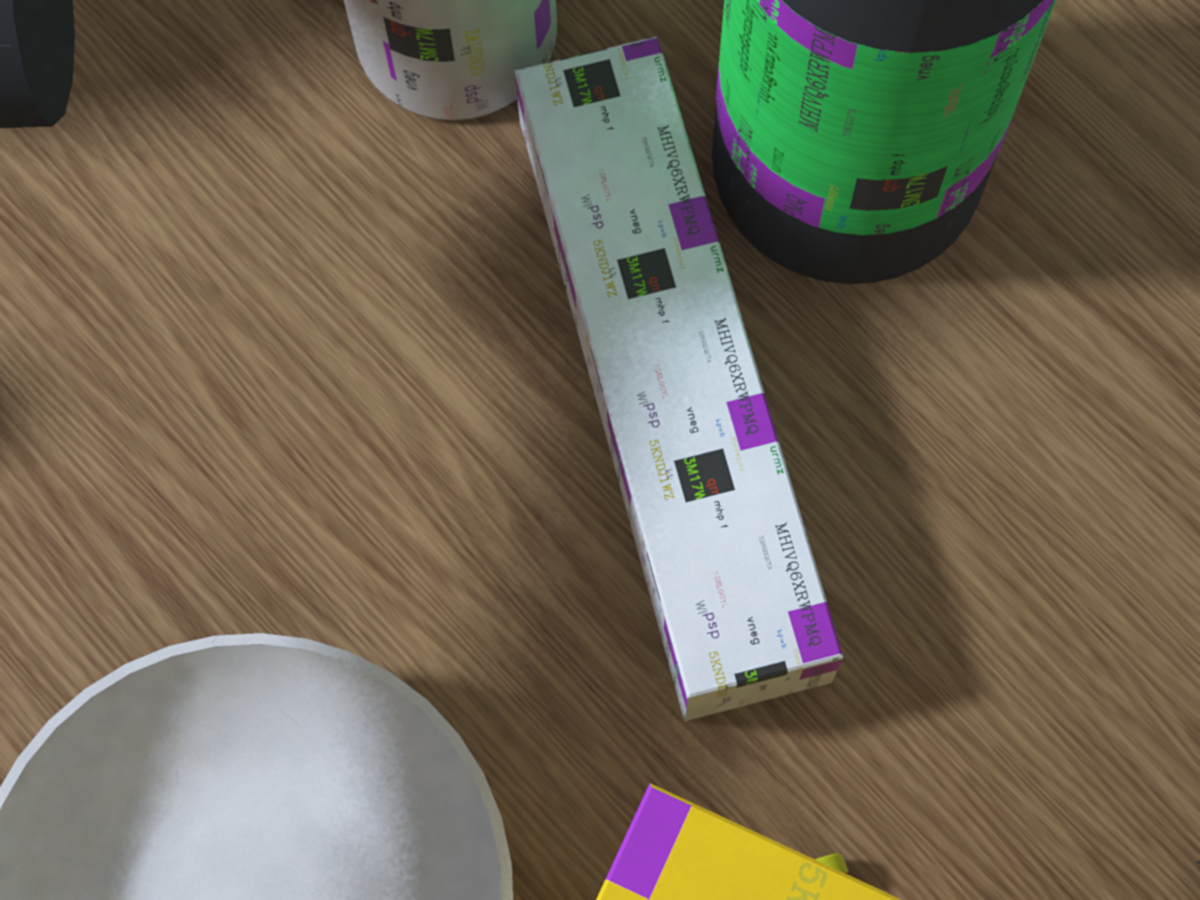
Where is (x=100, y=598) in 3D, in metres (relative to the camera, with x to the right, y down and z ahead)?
(-0.151, 0.045, 0.663)

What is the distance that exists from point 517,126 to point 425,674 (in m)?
0.18

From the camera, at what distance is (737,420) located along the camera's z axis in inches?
25.08

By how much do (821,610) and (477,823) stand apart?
0.11 metres

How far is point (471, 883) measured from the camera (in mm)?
616

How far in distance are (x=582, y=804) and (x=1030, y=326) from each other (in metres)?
0.20

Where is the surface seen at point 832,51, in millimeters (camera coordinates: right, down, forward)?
(58, -100, 551)

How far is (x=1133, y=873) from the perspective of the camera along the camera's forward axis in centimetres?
63.5

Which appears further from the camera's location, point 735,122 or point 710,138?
point 710,138

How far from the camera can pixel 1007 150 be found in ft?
2.31

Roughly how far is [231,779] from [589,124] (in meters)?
0.22

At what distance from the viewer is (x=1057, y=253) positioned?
693 millimetres

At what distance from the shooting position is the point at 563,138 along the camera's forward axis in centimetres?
66.4

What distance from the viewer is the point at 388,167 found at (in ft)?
2.31

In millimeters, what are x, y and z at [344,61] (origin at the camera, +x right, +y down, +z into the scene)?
(-83, -127, 715)

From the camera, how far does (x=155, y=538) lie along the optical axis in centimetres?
66.8

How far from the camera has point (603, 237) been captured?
65.5 cm

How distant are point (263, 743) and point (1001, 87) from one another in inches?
11.03

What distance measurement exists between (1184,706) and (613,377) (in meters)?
0.20

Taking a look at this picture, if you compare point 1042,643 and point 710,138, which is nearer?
point 1042,643
